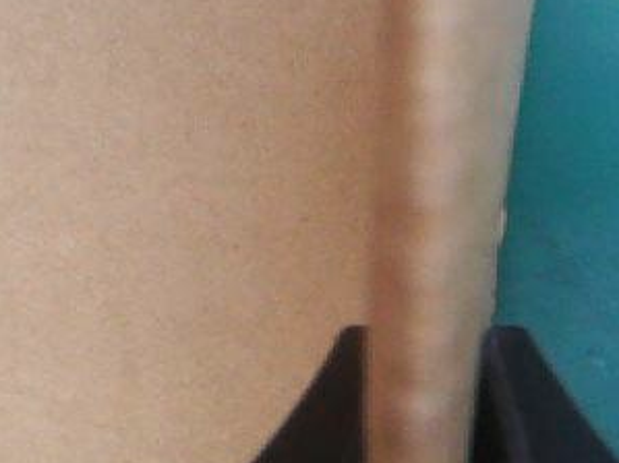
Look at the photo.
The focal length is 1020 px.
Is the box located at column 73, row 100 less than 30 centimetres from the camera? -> Yes.
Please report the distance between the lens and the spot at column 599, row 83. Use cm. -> 15.0 centimetres, roughly.
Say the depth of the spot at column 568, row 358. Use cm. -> Depth: 16.7 centimetres.
